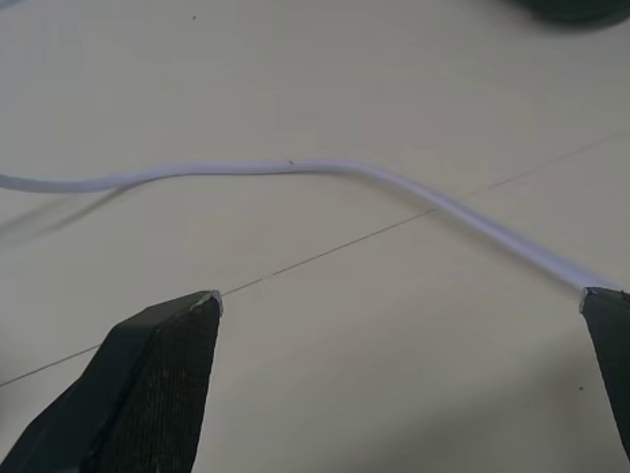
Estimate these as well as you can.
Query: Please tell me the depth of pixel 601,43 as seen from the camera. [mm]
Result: Maybe 211 mm.
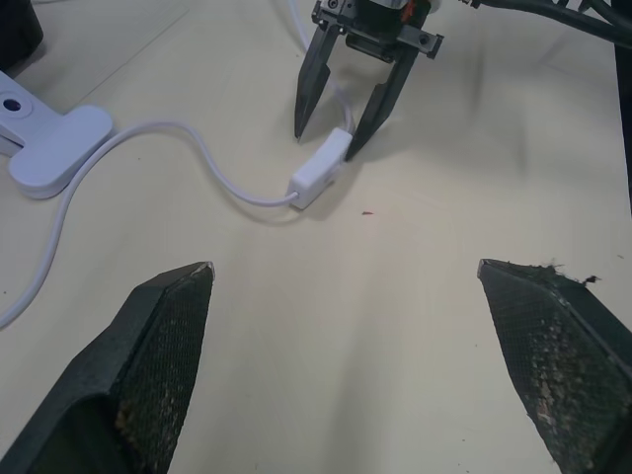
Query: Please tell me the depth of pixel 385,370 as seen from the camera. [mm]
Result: Maybe 202 mm.
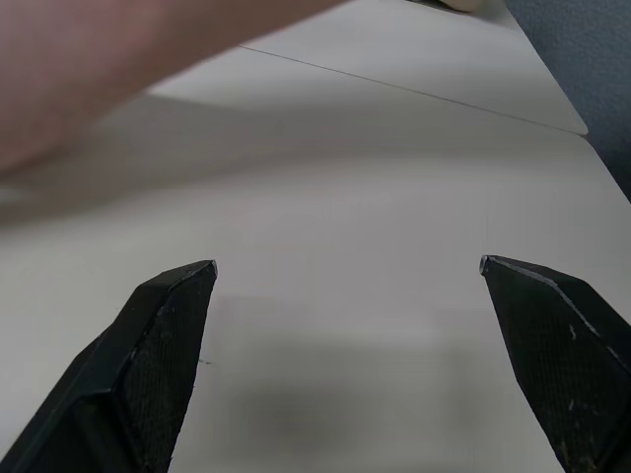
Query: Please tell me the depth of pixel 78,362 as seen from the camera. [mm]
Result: Maybe 61 mm.
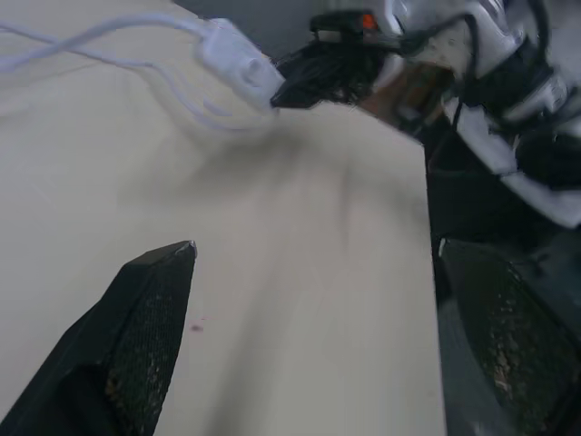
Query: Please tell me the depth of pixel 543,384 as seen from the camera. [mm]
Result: Maybe 65 mm.
